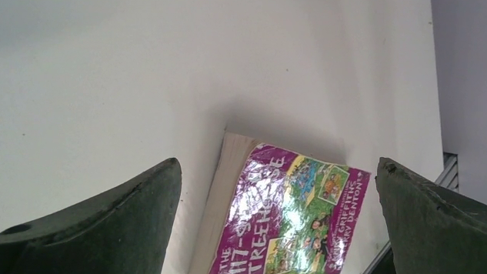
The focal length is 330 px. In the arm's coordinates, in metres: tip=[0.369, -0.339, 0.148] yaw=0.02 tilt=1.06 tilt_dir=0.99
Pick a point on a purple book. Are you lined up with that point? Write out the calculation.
Purple book: pixel (290, 212)
Going straight down, the gripper lands at: (150, 139)
Error right in the image: about 0.121 m
Error up in the image: about -0.080 m
Image right, in the arm's axes = (cos(yaw), sin(yaw)) = (cos(0.02), sin(0.02)) = (1.000, 0.020)
Image up, in the arm's axes = (-sin(yaw), cos(yaw)) = (-0.020, 1.000)
Move = error right * image right + error up * image up = 0.121 * (1.000, 0.020) + (-0.080) * (-0.020, 1.000) = (0.123, -0.078) m
Target = tip + move = (0.369, -0.339) + (0.123, -0.078) = (0.492, -0.417) m
Distance to move = sqrt(0.123^2 + (-0.078)^2) = 0.146 m
Lined up (within 0.02 m)? 0.146 >= 0.02, so no
